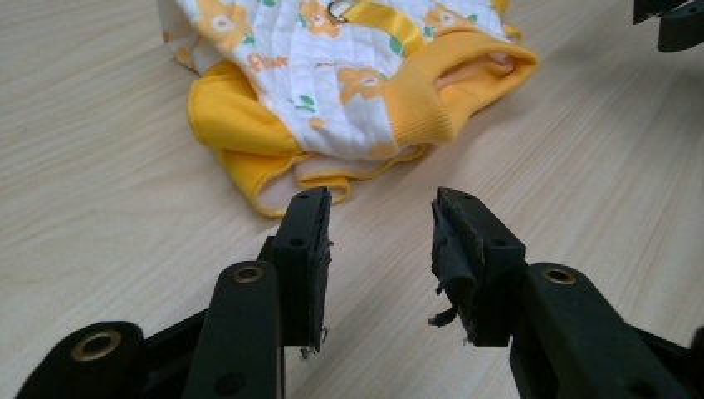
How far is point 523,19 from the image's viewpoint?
29.5 cm

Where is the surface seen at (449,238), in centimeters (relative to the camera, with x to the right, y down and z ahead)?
(2.4, 0.9, 8.8)

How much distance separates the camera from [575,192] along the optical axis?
0.190 meters

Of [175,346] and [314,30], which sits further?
[314,30]

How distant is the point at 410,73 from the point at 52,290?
17.0cm

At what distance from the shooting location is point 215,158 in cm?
17.0

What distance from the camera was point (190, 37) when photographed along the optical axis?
18.8 centimetres

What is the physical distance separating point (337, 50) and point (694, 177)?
221 millimetres

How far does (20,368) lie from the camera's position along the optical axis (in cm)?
11.3

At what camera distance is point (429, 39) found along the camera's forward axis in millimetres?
200

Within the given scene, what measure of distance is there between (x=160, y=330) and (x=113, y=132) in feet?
0.332

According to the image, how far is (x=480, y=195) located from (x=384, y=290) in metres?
0.073

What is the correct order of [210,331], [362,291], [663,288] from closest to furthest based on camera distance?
[210,331] → [362,291] → [663,288]

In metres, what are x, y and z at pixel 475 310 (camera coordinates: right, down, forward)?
(0.026, 0.023, 0.076)

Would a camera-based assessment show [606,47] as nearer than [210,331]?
No

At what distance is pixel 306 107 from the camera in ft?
0.532

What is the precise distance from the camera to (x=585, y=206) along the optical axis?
185 millimetres
